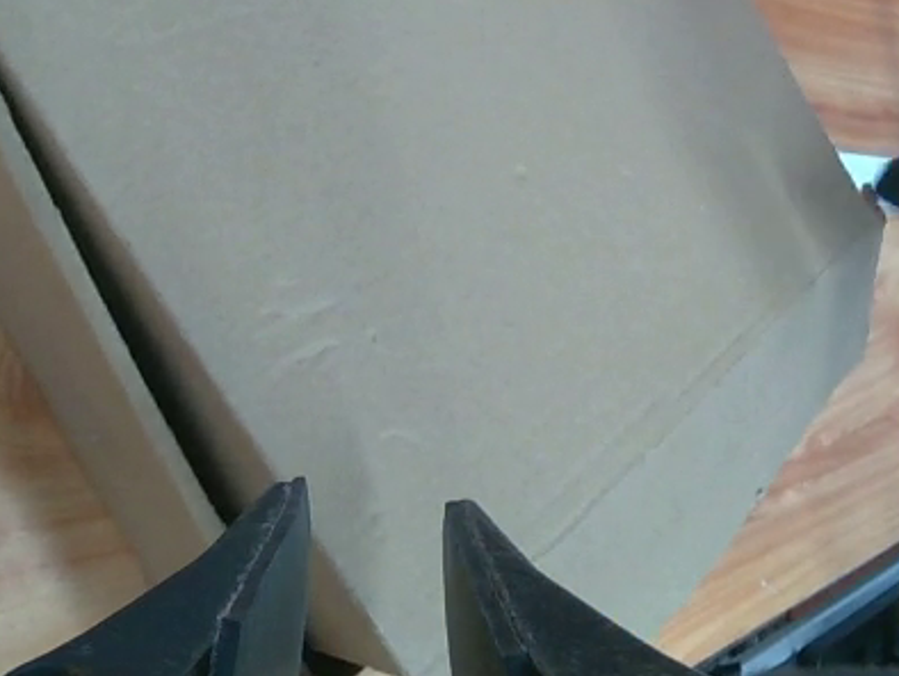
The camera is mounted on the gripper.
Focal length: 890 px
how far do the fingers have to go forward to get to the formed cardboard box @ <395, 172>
Looks like 0.093 metres.

